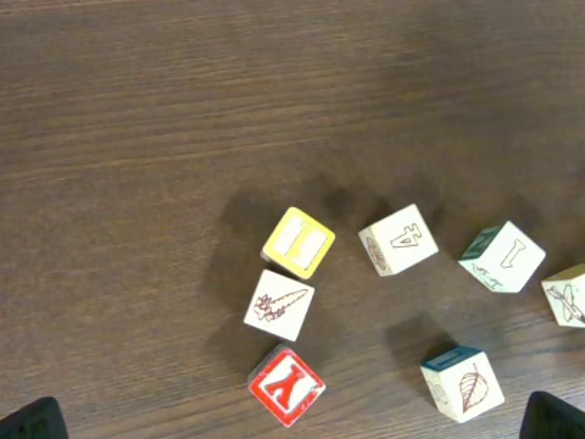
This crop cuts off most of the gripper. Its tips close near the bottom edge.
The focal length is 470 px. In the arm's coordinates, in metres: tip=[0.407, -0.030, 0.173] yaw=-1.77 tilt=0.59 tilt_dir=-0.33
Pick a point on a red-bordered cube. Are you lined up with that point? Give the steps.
Red-bordered cube: at (285, 383)
Spot straight below the gripper: (269, 354)
Error right in the image ≈ 0.009 m
Error up in the image ≈ -0.014 m
Image right, in the arm's axes = (cos(yaw), sin(yaw)) = (cos(-1.77), sin(-1.77)) = (-0.198, -0.980)
Image up, in the arm's axes = (-sin(yaw), cos(yaw)) = (0.980, -0.198)
Move = error right × image right + error up × image up = 0.009 × (-0.198, -0.980) + (-0.014) × (0.980, -0.198) = (-0.016, -0.006) m
New position = tip + move = (0.407, -0.030) + (-0.016, -0.006) = (0.391, -0.036) m
Distance to move = √((-0.016)² + (-0.006)²) = 0.017 m
Lined up (within 0.02 m)? 0.017 < 0.02, so yes
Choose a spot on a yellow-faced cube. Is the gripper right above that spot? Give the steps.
Yellow-faced cube: at (301, 241)
Spot straight below the gripper: (269, 354)
Error right in the image ≈ 0.016 m
Error up in the image ≈ 0.060 m
Image right, in the arm's axes = (cos(yaw), sin(yaw)) = (cos(-1.77), sin(-1.77)) = (-0.198, -0.980)
Image up, in the arm's axes = (-sin(yaw), cos(yaw)) = (0.980, -0.198)
Move = error right × image right + error up × image up = 0.016 × (-0.198, -0.980) + 0.060 × (0.980, -0.198) = (0.056, -0.028) m
New position = tip + move = (0.407, -0.030) + (0.056, -0.028) = (0.463, -0.058) m
Distance to move = √(0.056² + (-0.028)²) = 0.063 m
Lined up (within 0.02 m)? 0.063 ≥ 0.02, so no
